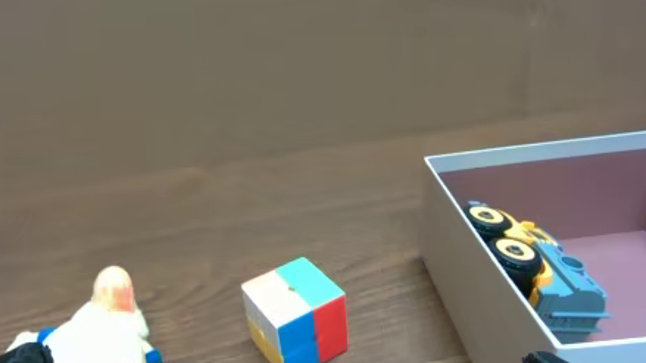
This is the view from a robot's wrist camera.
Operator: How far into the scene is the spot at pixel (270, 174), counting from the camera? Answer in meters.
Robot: From the lens, the spot at pixel (270, 174) is about 0.558 meters away.
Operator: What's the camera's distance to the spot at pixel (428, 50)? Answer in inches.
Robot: The spot at pixel (428, 50) lies at roughly 23.6 inches from the camera.
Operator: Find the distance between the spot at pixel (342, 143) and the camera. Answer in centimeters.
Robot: The range from the camera to the spot at pixel (342, 143) is 62.2 centimeters.
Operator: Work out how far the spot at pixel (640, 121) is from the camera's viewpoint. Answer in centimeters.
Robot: Looking through the camera, the spot at pixel (640, 121) is about 61.2 centimeters away.
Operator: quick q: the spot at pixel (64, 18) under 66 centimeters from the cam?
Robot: Yes.
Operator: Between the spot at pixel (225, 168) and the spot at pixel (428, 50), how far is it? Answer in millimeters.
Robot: The spot at pixel (428, 50) and the spot at pixel (225, 168) sit about 286 millimeters from each other.
